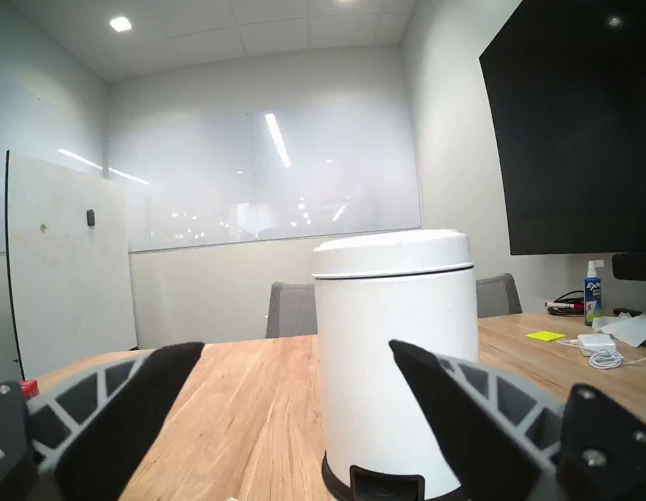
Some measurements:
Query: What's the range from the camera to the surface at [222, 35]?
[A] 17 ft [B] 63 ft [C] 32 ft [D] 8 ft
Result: D
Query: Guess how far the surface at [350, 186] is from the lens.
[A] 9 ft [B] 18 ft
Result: A
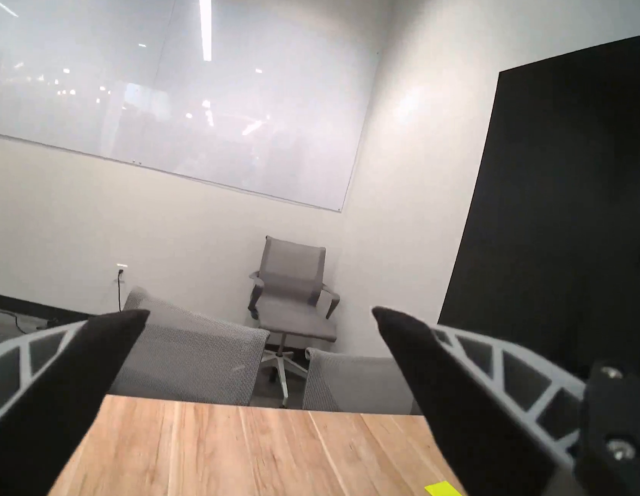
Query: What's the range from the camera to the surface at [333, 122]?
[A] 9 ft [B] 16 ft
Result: A
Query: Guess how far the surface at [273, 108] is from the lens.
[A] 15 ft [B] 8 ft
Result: B
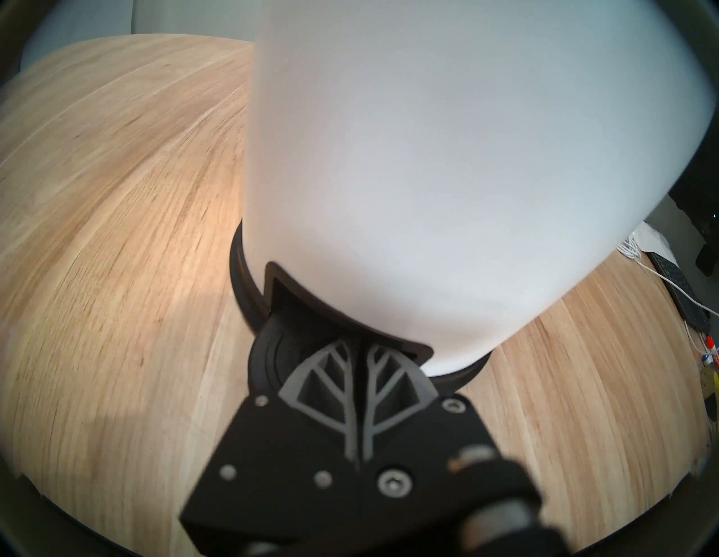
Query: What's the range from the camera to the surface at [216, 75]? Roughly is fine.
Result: 1 ft
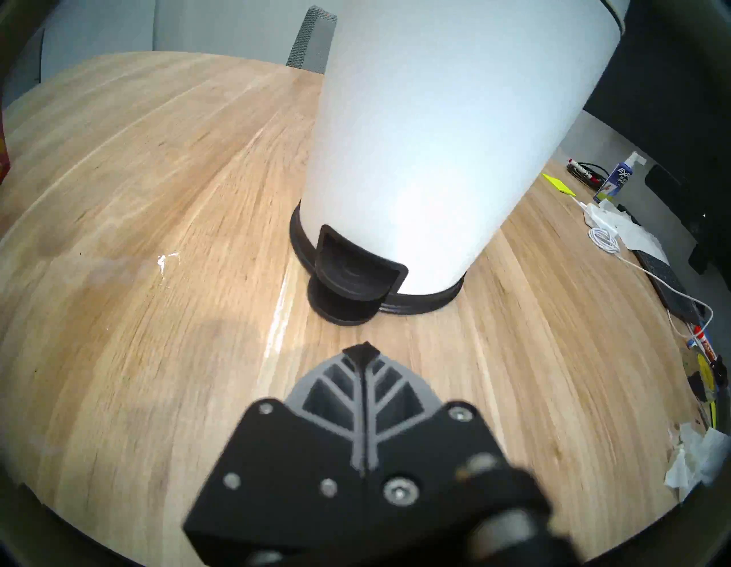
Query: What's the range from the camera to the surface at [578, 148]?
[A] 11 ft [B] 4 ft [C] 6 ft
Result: B
